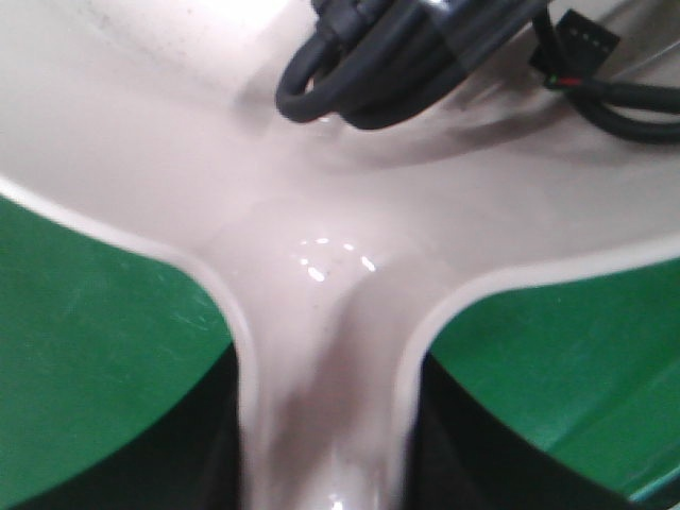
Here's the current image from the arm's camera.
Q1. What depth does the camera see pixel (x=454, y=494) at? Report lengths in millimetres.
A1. 65 millimetres

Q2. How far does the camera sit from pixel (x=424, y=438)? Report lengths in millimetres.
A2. 79 millimetres

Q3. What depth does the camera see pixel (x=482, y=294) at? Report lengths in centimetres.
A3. 8.4 centimetres

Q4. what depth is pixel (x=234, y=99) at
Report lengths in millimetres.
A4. 144 millimetres

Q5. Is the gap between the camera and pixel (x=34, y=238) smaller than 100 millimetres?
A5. no

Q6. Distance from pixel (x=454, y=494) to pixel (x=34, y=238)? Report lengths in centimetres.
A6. 18.3 centimetres

